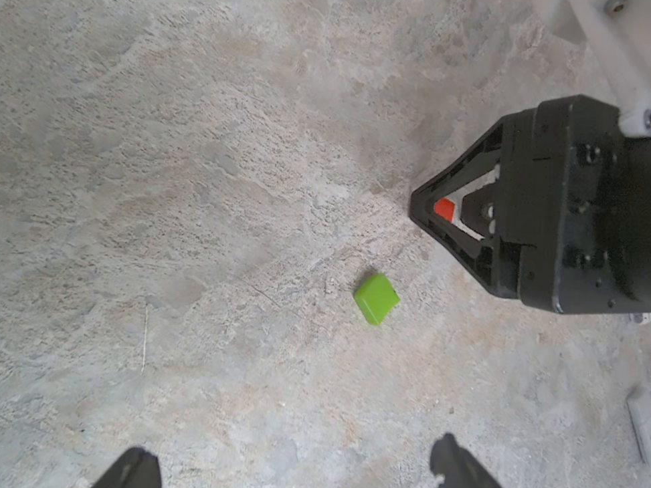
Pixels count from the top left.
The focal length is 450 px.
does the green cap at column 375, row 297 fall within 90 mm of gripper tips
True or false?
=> False
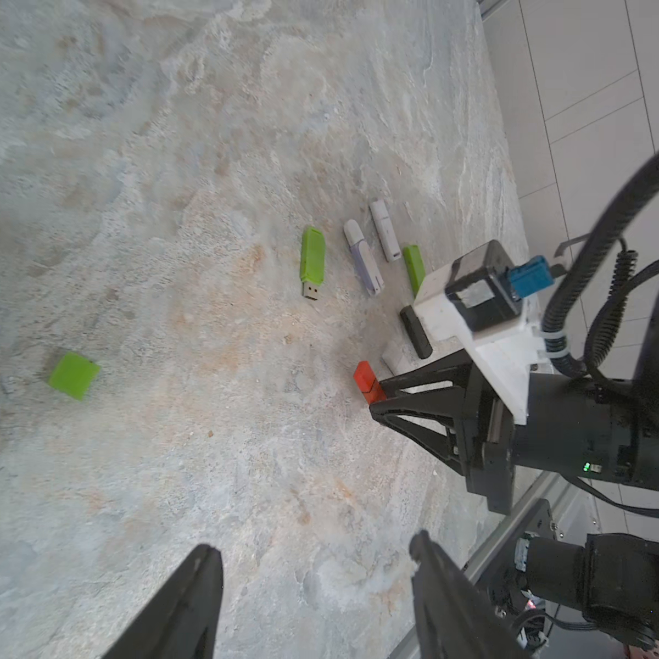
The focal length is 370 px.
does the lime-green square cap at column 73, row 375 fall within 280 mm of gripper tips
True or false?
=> True
